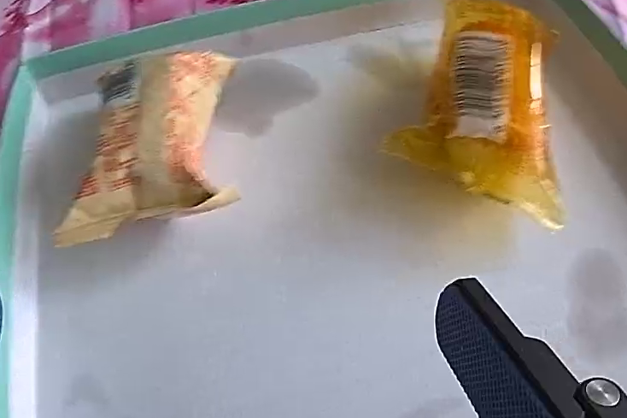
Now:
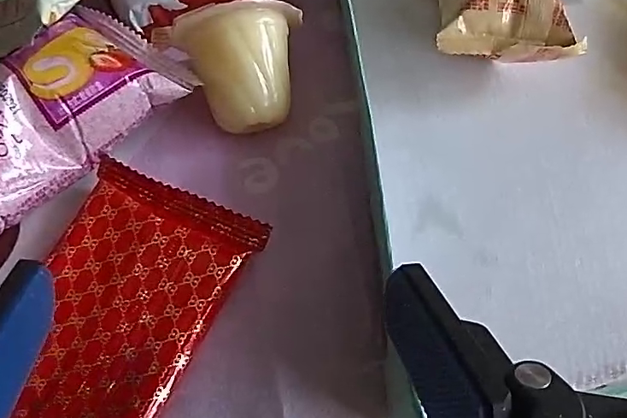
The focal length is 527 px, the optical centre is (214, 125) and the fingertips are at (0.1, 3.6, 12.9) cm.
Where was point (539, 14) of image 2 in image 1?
[157, 181]
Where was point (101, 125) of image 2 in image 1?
out of view
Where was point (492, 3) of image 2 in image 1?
[103, 185]
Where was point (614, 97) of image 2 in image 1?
[337, 212]
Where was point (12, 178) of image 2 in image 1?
out of view
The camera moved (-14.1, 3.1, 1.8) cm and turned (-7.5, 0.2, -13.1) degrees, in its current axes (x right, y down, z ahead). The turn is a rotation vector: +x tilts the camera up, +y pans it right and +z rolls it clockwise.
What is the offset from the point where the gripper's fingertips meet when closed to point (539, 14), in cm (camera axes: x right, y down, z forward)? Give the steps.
Match in image 1: (157, 181)
Lens distortion: too large to triangulate
Depth ≈ 16.4 cm
Right of the camera ≈ 11.9 cm
Down from the camera ≈ -4.1 cm
From the fingertips = (right, down, depth) - fingertips = (11.9, -4.1, 16.4) - (0.1, 3.6, 12.9) = (11.8, -7.7, 3.5) cm
Would closing now pinch that exact spot? no
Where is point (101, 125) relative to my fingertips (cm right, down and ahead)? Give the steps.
Match in image 1: out of view, so can't triangulate
Depth ≈ 16.7 cm
Right of the camera = (x - centre x) × depth / focal length = (101 - 214) × 16.7 / 527 = -3.6 cm
Down from the camera = (y - centre y) × depth / focal length = (125 - 125) × 16.7 / 527 = 0.0 cm
From the fingertips = (right, down, depth) - fingertips = (-3.6, 0.0, 16.7) - (0.1, 3.6, 12.9) = (-3.7, -3.6, 3.8) cm
Would closing now pinch that exact spot? no
